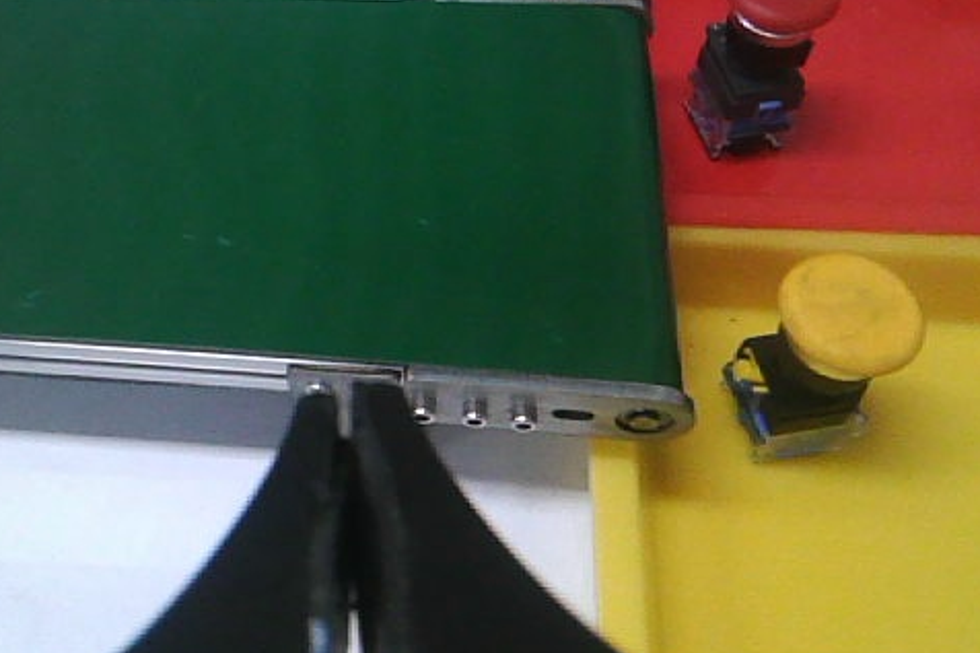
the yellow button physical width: 36 millimetres
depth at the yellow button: 280 millimetres
